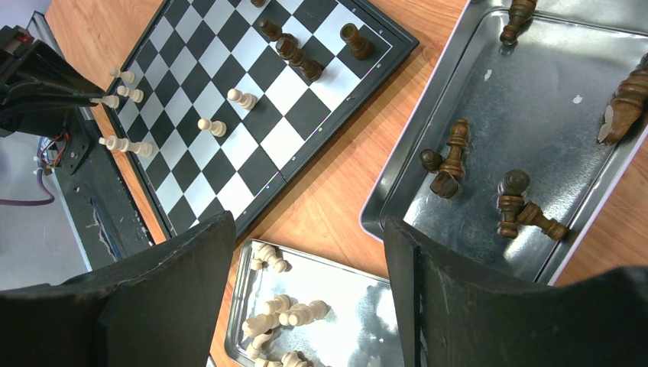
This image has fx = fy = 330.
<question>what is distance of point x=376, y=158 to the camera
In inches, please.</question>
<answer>About 11.0 inches from the camera.</answer>
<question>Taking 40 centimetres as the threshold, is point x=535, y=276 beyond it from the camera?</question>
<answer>No</answer>
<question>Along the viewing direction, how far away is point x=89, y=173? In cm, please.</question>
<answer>The camera is 49.4 centimetres from point x=89, y=173.</answer>
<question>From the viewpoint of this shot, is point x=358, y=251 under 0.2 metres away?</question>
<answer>No</answer>
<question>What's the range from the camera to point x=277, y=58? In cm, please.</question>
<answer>31.6 centimetres, roughly.</answer>
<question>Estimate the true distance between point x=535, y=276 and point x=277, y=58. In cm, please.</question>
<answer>27.8 centimetres</answer>
